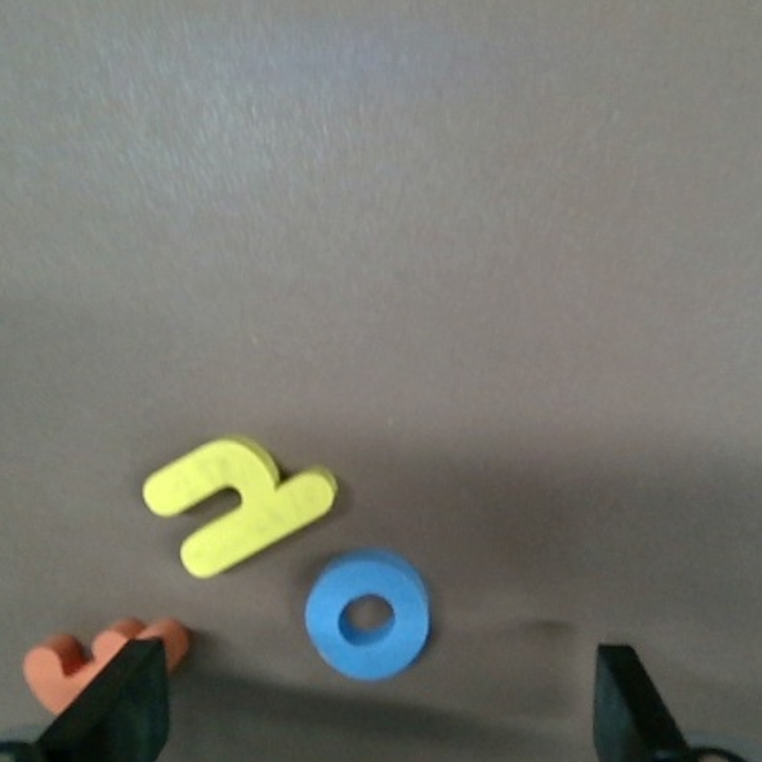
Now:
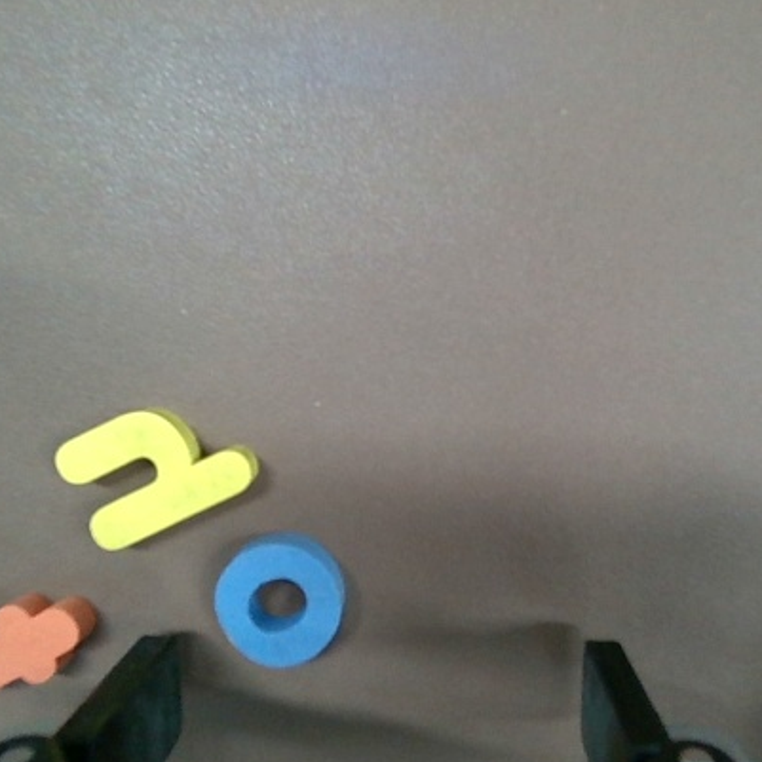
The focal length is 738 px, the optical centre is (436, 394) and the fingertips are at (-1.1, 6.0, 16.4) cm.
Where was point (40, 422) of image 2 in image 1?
[125, 457]
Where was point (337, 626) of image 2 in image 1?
[426, 636]
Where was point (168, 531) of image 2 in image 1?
[256, 555]
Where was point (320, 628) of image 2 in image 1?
[409, 639]
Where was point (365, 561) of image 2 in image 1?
[447, 572]
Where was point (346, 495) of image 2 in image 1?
[425, 508]
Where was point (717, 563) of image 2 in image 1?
out of view
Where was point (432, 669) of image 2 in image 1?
[517, 673]
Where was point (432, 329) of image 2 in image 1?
[498, 341]
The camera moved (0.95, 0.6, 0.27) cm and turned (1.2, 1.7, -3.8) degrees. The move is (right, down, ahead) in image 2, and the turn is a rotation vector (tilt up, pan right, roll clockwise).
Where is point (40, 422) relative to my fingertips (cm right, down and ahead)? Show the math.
Match in image 1: (125, 457)
Lens distortion: small
Without the rotation = (125, 457) rotated by (-1.2, -1.7, 3.8) degrees = (94, 452)
Parallax in x = 94 - 40 = 54 px
Pixels from centre = 94 - 436 = -342 px
Depth = (focal length × move right - pixels from centre × move ahead) / parallax = (738 × 0.95 - (-342) × 0.27) / 54 = (701.1 - (-92.34)) / 54 = 793.44 / 54 = 14.7 cm
Right of the camera = (x - centre x) × depth / focal length = (40 - 436) × 14.7 / 738 = -7.9 cm
Down from the camera = (y - centre y) × depth / focal length = (422 - 394) × 14.7 / 738 = 0.6 cm
From the fingertips = (right, down, depth) - fingertips = (-7.9, 0.6, 14.7) - (-1.1, 6.0, 16.4) = (-6.8, -5.4, -1.7) cm
If I closed now, would that point be between the fingertips? no
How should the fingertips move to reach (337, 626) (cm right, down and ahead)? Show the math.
Match in image 1: (426, 636)
Lens distortion: small
Without the rotation = (426, 636) rotated by (-1.2, -1.7, 3.8) degrees = (387, 652)
Parallax in x = 387 - 337 = 50 px
Pixels from centre = 387 - 436 = -49 px
Depth = (focal length × move right - pixels from centre × move ahead) / parallax = (738 × 0.95 - (-49) × 0.27) / 50 = (701.1 - (-13.23)) / 50 = 714.33 / 50 = 14.3 cm
Right of the camera = (x - centre x) × depth / focal length = (337 - 436) × 14.3 / 738 = -1.9 cm
Down from the camera = (y - centre y) × depth / focal length = (626 - 394) × 14.3 / 738 = 4.5 cm
From the fingertips = (right, down, depth) - fingertips = (-1.9, 4.5, 14.3) - (-1.1, 6.0, 16.4) = (-0.8, -1.5, -2.1) cm
If I closed now, would that point be between the fingertips? maybe
